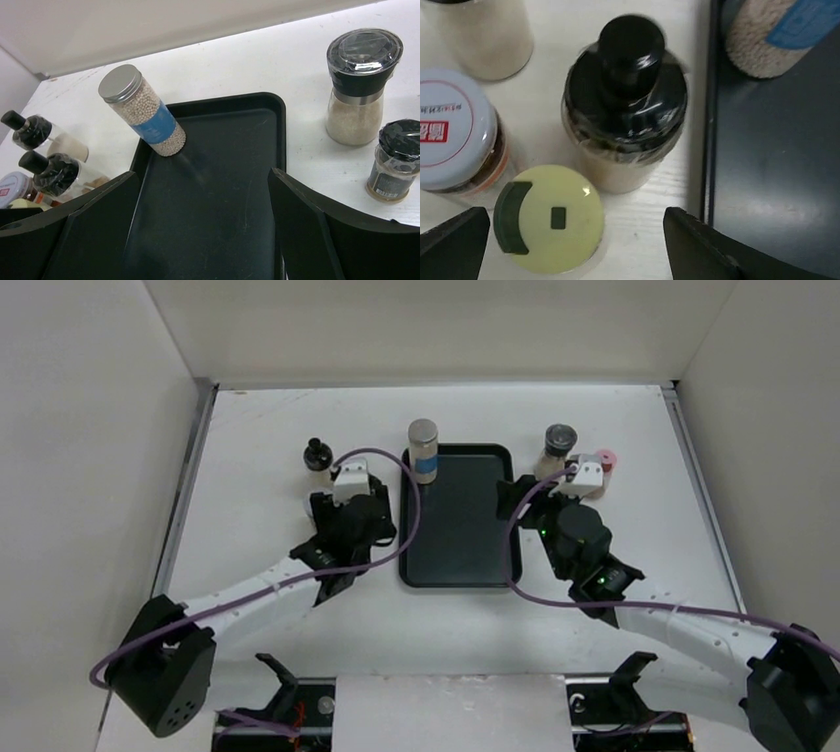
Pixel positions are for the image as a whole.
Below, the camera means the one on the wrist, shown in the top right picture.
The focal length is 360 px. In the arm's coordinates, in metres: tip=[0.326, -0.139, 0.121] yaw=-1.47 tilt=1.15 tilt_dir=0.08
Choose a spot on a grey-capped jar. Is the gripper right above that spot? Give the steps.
Grey-capped jar: pixel (434, 119)
Where the gripper would land: (574, 216)
Offset right in the image ≈ -0.068 m
Offset up in the image ≈ 0.050 m
Image right, in the arm's axes = (cos(yaw), sin(yaw)) = (cos(-1.47), sin(-1.47)) = (0.101, -0.995)
Image up, in the arm's axes = (-sin(yaw), cos(yaw)) = (0.995, 0.101)
Move = offset right × image right + offset up × image up = -0.068 × (0.101, -0.995) + 0.050 × (0.995, 0.101) = (0.043, 0.073) m
Target = tip + move = (0.326, -0.139) + (0.043, 0.073) = (0.369, -0.066) m
Distance to move = √(0.043² + 0.073²) = 0.085 m
Lined up (within 0.02 m)? 0.085 ≥ 0.02, so no
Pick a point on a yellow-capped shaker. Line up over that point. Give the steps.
Yellow-capped shaker: pixel (549, 217)
Where the gripper would land: (574, 216)
Offset right in the image ≈ -0.010 m
Offset up in the image ≈ 0.000 m
Image right, in the arm's axes = (cos(yaw), sin(yaw)) = (cos(-1.47), sin(-1.47)) = (0.101, -0.995)
Image up, in the arm's axes = (-sin(yaw), cos(yaw)) = (0.995, 0.101)
Move = offset right × image right + offset up × image up = -0.010 × (0.101, -0.995) + 0.000 × (0.995, 0.101) = (-0.001, 0.010) m
Target = tip + move = (0.326, -0.139) + (-0.001, 0.010) = (0.325, -0.129) m
Distance to move = √((-0.001)² + 0.010²) = 0.010 m
Lined up already (within 0.02 m)? 0.010 < 0.02, so yes
